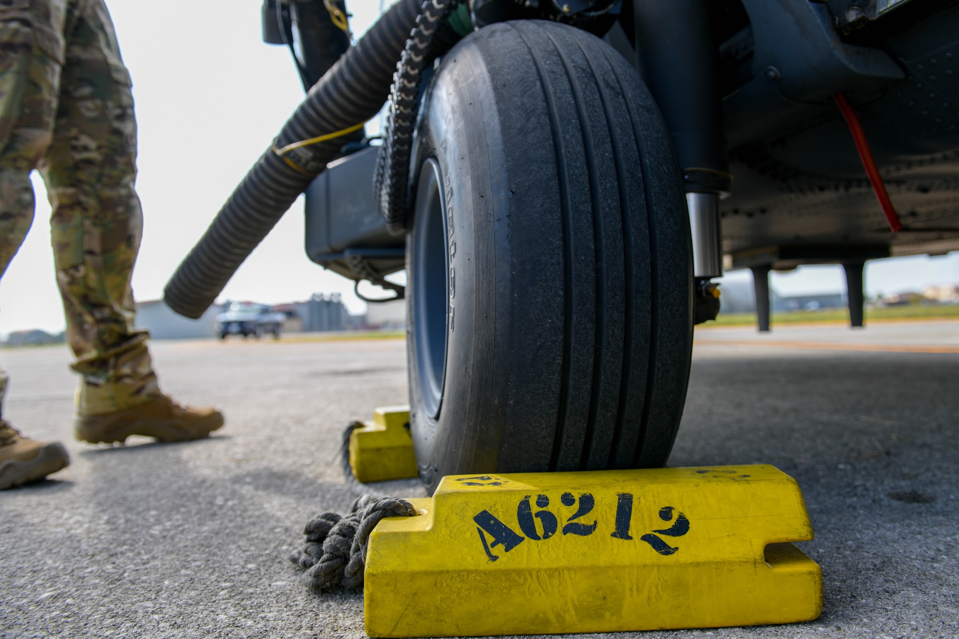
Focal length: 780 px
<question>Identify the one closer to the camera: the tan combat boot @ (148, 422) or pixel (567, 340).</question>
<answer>Pixel (567, 340) is closer to the camera.</answer>
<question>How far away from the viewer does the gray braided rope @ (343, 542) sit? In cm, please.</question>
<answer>The depth is 84.7 centimeters.</answer>
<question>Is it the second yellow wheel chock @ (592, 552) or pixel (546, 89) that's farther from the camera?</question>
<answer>Pixel (546, 89), I'd say.</answer>
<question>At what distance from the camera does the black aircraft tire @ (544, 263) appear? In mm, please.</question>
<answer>That's 816 millimeters.</answer>
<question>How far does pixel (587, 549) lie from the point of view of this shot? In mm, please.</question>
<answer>It's roughly 749 millimeters from the lens.</answer>
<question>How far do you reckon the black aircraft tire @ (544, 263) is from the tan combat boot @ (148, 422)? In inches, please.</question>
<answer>About 52.4 inches apart.</answer>
